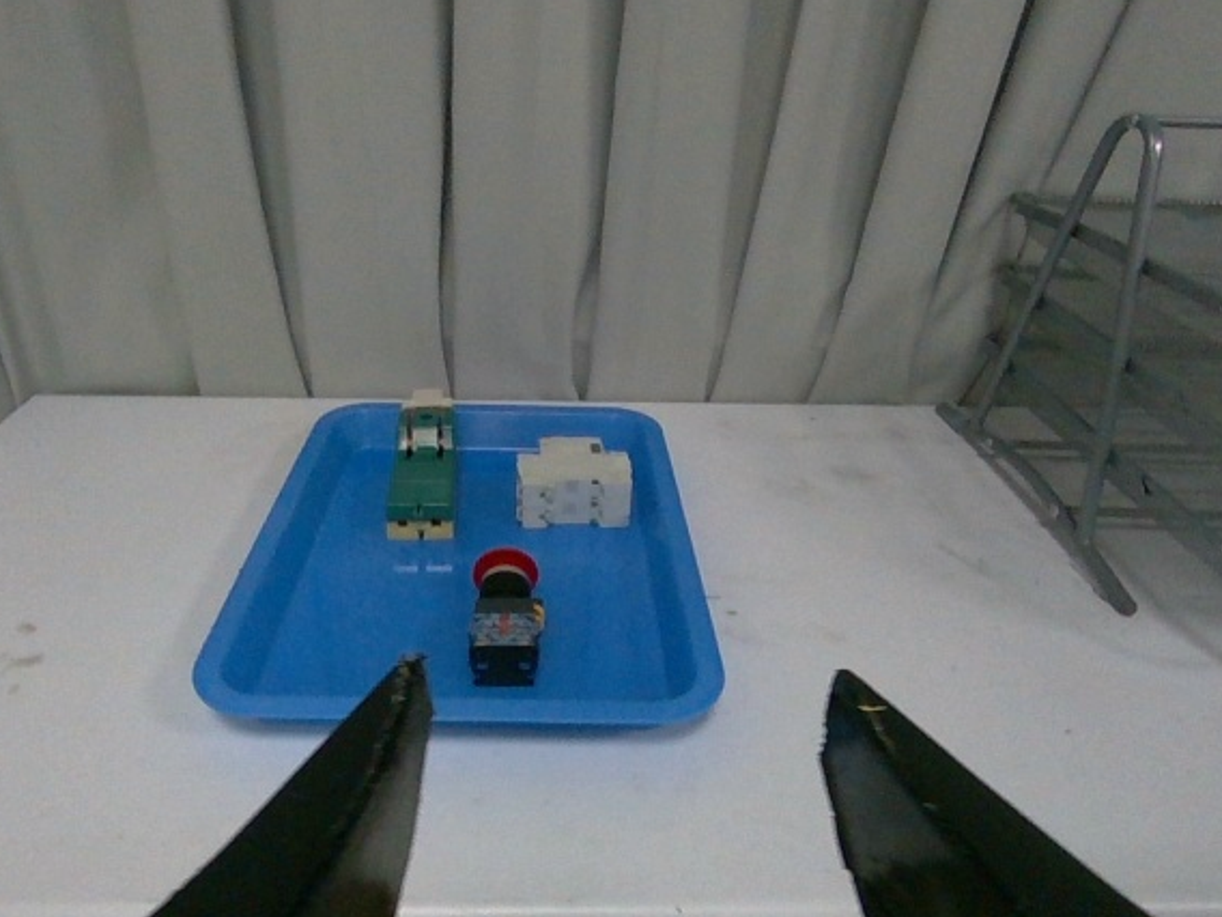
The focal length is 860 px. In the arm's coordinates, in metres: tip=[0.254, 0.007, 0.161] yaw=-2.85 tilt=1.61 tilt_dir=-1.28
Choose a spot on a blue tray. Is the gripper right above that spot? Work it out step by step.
Blue tray: at (300, 666)
Where the gripper would land: below the picture
Gap right in the picture ≈ -0.134 m
Gap up in the picture ≈ 0.298 m
Picture right, in the arm's axes = (cos(yaw), sin(yaw)) = (cos(-2.85), sin(-2.85)) = (-0.958, -0.287)
Picture up, in the arm's axes = (-sin(yaw), cos(yaw)) = (0.287, -0.958)
Move = gap right × picture right + gap up × picture up = -0.134 × (-0.958, -0.287) + 0.298 × (0.287, -0.958) = (0.214, -0.247) m
Target = tip + move = (0.254, 0.007) + (0.214, -0.247) = (0.468, -0.240) m
Length of the move = √(0.214² + (-0.247)²) = 0.327 m
Lined up (within 0.02 m)? 0.327 ≥ 0.02, so no
